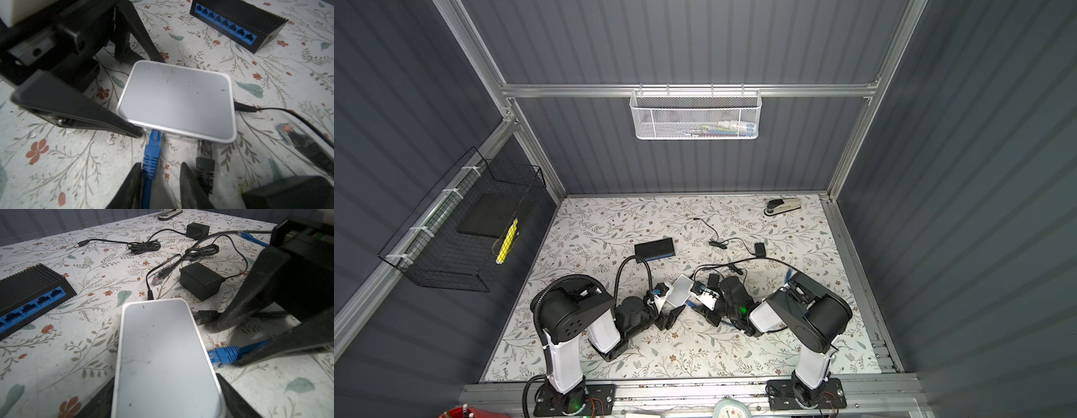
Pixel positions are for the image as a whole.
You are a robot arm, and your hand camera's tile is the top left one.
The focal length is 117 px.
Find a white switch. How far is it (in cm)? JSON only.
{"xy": [177, 98], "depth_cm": 10.9}
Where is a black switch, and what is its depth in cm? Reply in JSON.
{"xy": [240, 23], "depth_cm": 17.5}
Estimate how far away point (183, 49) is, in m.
0.181
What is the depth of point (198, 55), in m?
0.176
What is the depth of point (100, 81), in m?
0.146
